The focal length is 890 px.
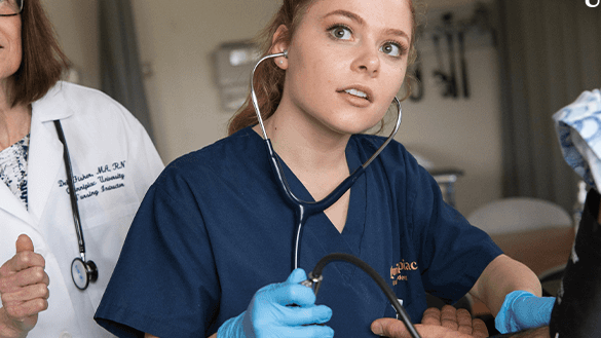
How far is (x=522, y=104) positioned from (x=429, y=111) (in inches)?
26.2

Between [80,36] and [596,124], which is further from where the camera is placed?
[80,36]

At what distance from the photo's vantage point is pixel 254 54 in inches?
52.4

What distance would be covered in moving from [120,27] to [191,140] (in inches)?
33.1

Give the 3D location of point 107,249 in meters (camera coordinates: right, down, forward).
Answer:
(-0.32, 0.13, 1.43)

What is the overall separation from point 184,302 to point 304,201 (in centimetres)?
20

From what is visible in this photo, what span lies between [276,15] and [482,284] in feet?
1.54

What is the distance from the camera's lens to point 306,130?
1.14 metres

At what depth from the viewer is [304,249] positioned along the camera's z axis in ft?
3.61

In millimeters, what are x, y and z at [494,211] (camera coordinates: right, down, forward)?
(757, 167, 3489)

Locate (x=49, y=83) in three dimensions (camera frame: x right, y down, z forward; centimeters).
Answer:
(-42, -14, 148)

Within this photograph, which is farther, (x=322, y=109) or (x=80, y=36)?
(x=80, y=36)

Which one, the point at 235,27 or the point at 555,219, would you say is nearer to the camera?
the point at 555,219

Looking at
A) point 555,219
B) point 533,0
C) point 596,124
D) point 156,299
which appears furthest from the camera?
point 533,0

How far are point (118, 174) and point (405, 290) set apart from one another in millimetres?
555

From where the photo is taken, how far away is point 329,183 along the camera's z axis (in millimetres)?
1168

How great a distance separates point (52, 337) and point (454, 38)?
15.1 feet

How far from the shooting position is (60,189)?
143 centimetres

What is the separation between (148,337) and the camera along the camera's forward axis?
1026 millimetres

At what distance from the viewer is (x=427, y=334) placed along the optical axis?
105cm

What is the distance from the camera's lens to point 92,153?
1.46 metres

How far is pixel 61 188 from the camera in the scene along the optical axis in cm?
144

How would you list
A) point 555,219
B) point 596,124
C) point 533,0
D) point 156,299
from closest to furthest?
1. point 596,124
2. point 156,299
3. point 555,219
4. point 533,0
